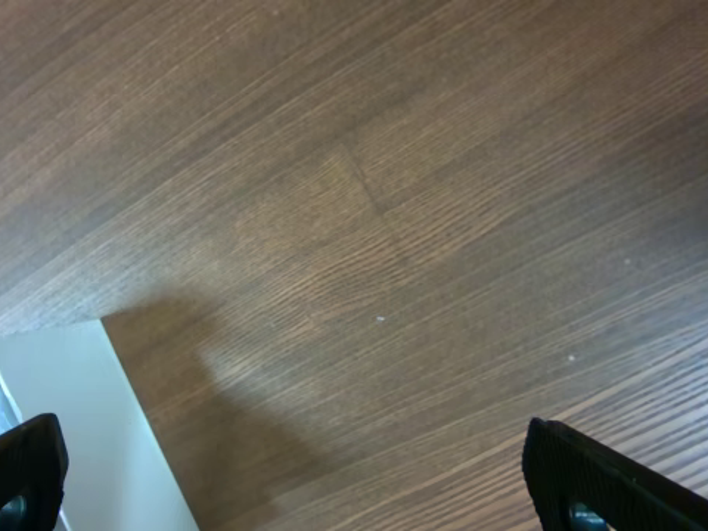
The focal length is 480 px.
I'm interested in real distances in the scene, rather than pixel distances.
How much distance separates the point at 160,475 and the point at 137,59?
0.304 meters

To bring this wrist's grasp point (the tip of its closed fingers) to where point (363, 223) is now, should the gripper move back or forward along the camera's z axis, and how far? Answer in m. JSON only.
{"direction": "forward", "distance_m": 0.230}

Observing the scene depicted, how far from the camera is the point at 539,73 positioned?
1.031 ft

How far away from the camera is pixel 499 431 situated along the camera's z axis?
0.316 meters

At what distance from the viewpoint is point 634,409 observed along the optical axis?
309mm

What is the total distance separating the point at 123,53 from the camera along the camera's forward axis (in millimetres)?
341

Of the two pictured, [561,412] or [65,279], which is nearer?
[561,412]

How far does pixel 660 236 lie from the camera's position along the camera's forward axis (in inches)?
12.11

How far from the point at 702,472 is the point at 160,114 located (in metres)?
0.422

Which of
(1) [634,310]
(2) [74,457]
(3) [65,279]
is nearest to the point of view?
(2) [74,457]

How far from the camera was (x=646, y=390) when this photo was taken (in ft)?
1.011

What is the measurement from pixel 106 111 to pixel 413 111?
0.226m

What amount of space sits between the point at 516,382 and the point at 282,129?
0.750 feet

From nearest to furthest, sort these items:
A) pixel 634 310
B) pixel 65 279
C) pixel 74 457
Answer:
pixel 74 457, pixel 634 310, pixel 65 279

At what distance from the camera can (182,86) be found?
336mm

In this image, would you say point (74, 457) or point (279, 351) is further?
point (279, 351)

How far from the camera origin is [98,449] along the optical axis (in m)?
0.289

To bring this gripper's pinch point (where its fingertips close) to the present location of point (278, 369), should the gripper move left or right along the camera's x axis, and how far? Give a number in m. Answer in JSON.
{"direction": "left", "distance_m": 0.044}

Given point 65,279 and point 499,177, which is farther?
point 65,279

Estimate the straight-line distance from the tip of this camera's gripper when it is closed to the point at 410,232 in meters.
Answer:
0.238

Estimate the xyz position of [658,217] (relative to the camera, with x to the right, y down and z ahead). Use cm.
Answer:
(18.4, -2.9, 30.8)

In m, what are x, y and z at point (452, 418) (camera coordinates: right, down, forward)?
(0.063, 0.099, 0.319)

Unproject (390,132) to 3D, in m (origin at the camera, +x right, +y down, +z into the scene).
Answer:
(0.023, -0.089, 0.323)

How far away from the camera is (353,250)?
325 mm

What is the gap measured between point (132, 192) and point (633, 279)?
0.342 meters

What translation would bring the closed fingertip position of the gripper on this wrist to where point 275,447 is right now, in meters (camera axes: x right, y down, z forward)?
(-0.046, 0.092, 0.235)

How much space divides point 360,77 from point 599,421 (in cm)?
26.8
